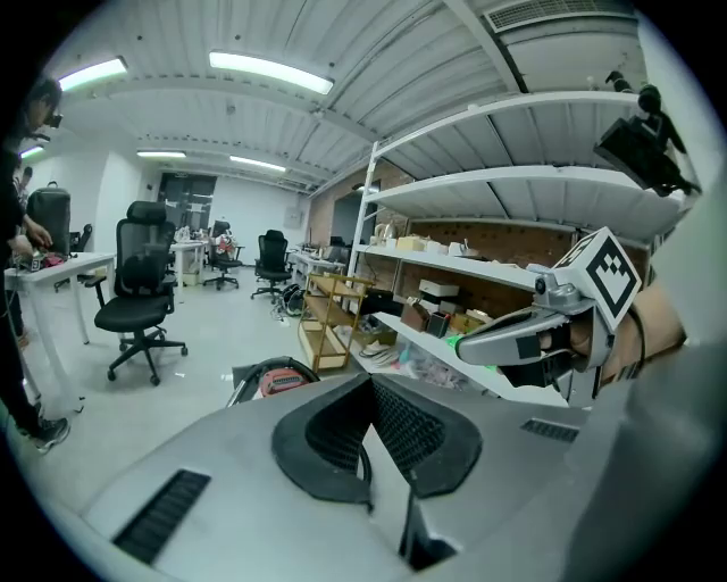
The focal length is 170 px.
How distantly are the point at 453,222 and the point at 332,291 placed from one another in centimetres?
117.8

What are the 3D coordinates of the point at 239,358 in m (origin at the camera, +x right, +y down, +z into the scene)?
(-1.032, 0.551, 1.134)

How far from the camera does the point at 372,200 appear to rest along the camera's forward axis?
4.190 ft

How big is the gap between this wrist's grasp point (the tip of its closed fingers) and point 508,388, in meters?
0.72

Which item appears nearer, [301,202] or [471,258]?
[471,258]

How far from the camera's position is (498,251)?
1073mm

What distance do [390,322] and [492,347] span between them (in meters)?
0.91

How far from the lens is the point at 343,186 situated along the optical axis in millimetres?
3313

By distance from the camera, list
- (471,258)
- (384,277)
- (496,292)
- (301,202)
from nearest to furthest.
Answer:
(471,258) < (496,292) < (384,277) < (301,202)

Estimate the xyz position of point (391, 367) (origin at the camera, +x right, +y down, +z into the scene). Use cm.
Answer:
(17.0, 58.0, 121.0)

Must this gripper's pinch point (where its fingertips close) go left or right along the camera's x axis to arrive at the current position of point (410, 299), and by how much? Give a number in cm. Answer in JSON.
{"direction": "right", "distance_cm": 23.6}

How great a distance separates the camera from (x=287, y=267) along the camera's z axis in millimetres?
3090

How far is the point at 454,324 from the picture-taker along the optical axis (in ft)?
3.49

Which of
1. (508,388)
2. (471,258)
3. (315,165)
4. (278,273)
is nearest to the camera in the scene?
(508,388)

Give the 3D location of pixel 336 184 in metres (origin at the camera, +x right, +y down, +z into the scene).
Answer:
(-0.732, -2.434, 3.600)

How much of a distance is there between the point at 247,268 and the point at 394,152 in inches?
189.05

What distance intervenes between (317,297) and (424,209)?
127.0cm

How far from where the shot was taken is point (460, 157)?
102.3 centimetres

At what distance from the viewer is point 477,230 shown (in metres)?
1.20

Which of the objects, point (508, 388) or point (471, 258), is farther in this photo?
point (471, 258)

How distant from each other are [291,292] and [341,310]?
3.608 ft

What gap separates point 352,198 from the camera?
6.712 feet

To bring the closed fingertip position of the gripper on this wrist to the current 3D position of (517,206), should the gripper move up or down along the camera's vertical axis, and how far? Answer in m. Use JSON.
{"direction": "up", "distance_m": 0.535}

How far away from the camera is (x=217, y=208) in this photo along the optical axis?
353.5 cm

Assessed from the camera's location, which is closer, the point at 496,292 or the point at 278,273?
the point at 496,292

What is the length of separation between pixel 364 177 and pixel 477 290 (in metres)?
2.61

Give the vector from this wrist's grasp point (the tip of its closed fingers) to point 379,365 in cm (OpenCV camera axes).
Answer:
(7.5, 49.3, 107.1)
